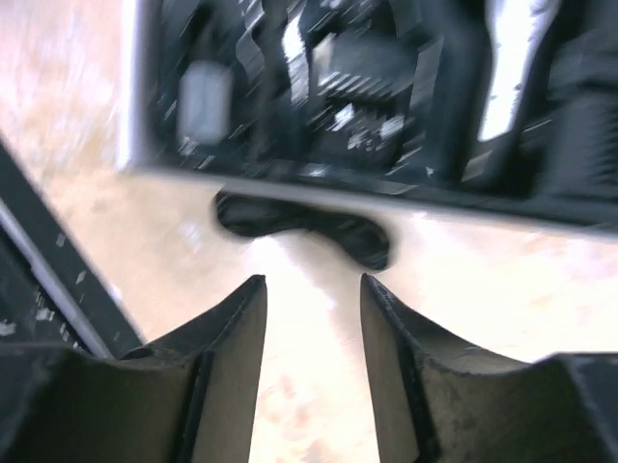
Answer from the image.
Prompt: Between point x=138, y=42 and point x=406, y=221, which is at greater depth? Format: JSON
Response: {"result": "point x=406, y=221"}

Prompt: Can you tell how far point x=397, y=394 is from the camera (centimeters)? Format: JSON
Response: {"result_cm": 8.6}

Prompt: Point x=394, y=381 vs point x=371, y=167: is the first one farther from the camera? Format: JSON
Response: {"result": false}

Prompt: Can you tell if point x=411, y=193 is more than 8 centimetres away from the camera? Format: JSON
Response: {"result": true}

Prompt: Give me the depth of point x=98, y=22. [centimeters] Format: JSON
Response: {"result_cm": 22.3}

